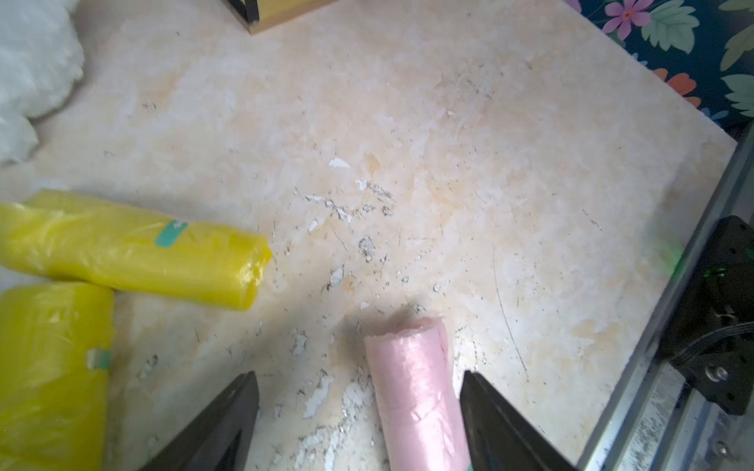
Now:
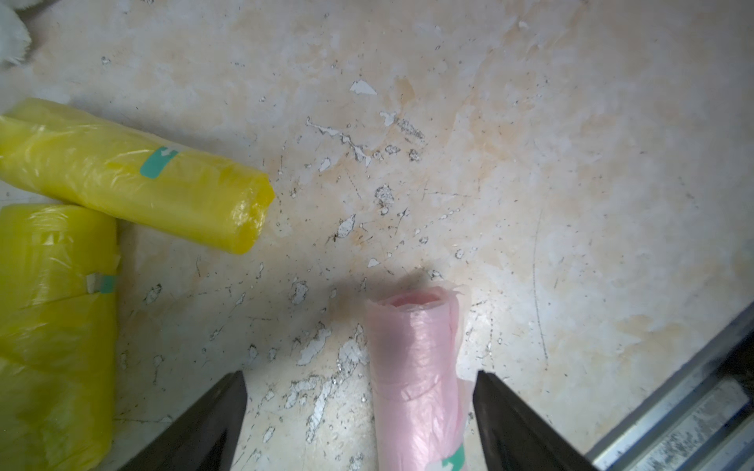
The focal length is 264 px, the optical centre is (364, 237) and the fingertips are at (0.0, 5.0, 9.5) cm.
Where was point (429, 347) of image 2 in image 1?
[428, 366]
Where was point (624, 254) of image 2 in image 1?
[562, 271]
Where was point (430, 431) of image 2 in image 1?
[442, 448]
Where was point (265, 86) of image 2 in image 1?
[256, 166]
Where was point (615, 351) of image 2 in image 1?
[577, 354]
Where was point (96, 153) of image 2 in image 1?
[113, 230]
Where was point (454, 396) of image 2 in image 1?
[457, 412]
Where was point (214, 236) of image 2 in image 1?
[223, 295]
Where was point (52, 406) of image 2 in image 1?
out of view
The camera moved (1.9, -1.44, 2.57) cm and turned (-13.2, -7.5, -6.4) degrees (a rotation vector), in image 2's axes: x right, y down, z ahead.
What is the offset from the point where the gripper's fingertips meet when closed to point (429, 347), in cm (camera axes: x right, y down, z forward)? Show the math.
Same point in image 1: (428, 366)
Lens distortion: small
With the camera's turn undone = (428, 366) rotated by (13.2, 7.5, 6.4) degrees = (448, 308)
Disparity in y = 308 - 347 = -39 px
Pixels from centre = 308 - 237 = 71 px
Depth = (focal length * move down - pixels from centre * move ahead) / disparity = (264 * (-1.44) - 71 * 2.57) / (-39) = (-380.16 - 182.47) / (-39) = -562.63 / (-39) = 14.4 cm
Right of the camera: about 3.5 cm
Down from the camera: about 5.6 cm
From the fingertips = (right, down, depth) - fingertips = (3.5, 5.6, 14.4) - (0.0, 5.0, 9.5) = (3.5, 0.6, 4.9) cm
Is that point where the fingertips would close? no
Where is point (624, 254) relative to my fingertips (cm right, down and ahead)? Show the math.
Same point in image 1: (562, 271)
Lens distortion: small, but non-square pixels can throw off triangulation
Depth: about 20.3 cm
Right of the camera: about 20.1 cm
Down from the camera: about 1.2 cm
From the fingertips = (right, down, depth) - fingertips = (20.1, 1.2, 20.3) - (0.0, 5.0, 9.5) = (20.1, -3.8, 10.8) cm
Is that point where the fingertips would close? no
